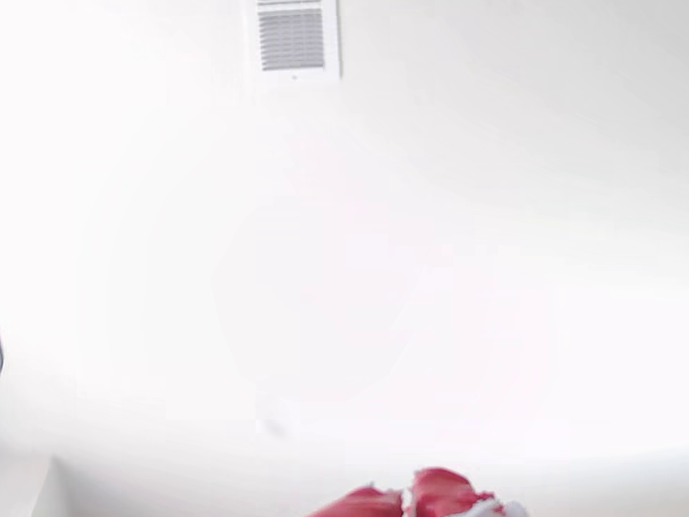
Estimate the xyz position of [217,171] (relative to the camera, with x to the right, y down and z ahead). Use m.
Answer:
(-0.264, -0.183, 1.790)

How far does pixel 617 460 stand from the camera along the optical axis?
211.4 centimetres

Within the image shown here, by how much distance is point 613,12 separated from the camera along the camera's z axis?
5.300ft

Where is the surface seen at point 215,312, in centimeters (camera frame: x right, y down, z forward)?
(-29.1, 12.0, 194.1)

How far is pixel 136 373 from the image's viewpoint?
202.2cm

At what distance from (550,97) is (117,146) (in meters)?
0.903

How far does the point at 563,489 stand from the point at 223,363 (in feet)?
3.110

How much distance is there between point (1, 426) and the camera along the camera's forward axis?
2.115 m

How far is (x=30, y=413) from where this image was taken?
2.091m

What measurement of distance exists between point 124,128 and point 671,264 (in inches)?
48.94

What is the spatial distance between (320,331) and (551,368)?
1.817 ft

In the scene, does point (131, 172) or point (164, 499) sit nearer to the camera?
point (131, 172)

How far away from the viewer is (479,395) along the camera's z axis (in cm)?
203.0

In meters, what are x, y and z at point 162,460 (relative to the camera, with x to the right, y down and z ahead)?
(-0.469, 0.517, 2.144)

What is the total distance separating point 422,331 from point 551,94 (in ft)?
2.021

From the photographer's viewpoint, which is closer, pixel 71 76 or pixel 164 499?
pixel 71 76

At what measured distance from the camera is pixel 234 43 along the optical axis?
1.667 m

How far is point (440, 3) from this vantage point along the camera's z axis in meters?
1.628

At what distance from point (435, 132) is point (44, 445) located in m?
1.294

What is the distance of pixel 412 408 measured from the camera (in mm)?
2048
